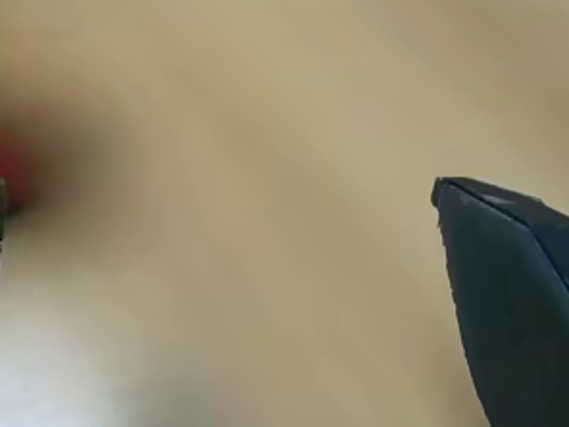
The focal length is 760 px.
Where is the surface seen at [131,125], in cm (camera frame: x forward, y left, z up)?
(22.6, 4.6, 2.7)

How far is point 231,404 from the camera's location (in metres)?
0.19

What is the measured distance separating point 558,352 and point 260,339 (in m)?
0.11

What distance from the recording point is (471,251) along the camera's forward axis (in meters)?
0.12

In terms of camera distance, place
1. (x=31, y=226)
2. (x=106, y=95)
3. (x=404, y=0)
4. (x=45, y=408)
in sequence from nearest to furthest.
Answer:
(x=45, y=408), (x=31, y=226), (x=106, y=95), (x=404, y=0)

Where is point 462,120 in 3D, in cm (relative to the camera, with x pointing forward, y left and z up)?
(23.6, -5.2, 2.8)

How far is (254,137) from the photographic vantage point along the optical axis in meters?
0.23

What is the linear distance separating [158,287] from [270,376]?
0.04 m

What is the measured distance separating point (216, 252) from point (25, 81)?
0.09 m

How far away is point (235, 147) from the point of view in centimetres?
22.5

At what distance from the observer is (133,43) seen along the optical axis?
0.795 feet

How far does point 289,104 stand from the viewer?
23.4 cm

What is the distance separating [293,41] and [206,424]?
0.13 m

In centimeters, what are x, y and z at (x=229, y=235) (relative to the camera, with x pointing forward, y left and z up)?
(21.0, 1.5, -0.6)

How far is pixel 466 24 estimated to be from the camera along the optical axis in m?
0.26

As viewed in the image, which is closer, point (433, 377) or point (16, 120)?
point (433, 377)

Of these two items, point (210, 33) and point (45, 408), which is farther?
point (210, 33)

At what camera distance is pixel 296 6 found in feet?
0.84

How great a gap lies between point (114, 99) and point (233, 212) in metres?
0.06

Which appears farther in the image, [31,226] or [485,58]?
[485,58]

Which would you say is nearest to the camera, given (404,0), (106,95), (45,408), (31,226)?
(45,408)

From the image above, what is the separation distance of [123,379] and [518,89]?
14.7 centimetres

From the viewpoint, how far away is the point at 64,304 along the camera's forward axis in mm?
194
